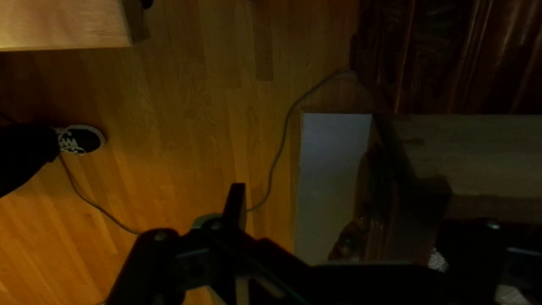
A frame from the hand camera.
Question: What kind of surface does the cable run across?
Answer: A wooden floor

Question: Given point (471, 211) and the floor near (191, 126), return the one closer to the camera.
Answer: point (471, 211)

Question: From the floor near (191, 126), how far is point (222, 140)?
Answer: roughly 126 mm

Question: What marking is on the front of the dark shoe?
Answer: White crisscross laces

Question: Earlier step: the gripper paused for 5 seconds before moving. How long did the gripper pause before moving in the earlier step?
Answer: The gripper paused for 5 seconds.

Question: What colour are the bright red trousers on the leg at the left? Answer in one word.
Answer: Black

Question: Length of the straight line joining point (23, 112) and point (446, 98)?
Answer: roughly 1481 mm

